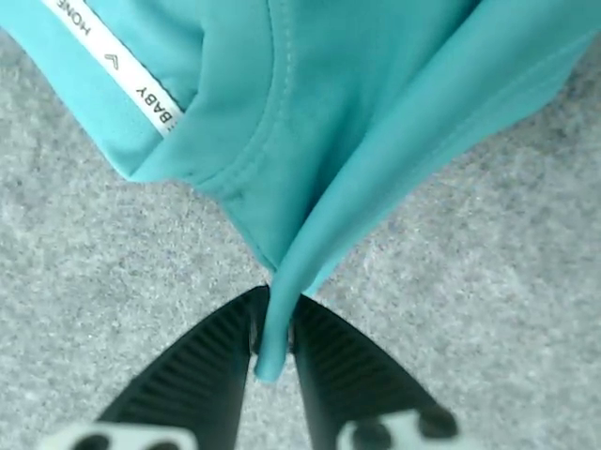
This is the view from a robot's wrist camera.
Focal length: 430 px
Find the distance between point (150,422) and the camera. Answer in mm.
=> 79mm
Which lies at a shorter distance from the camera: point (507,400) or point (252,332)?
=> Point (252,332)
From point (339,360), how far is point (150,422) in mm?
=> 44mm
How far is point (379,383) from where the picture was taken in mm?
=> 92mm
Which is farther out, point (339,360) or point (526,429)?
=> Point (526,429)
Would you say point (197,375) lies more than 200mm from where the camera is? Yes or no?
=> No
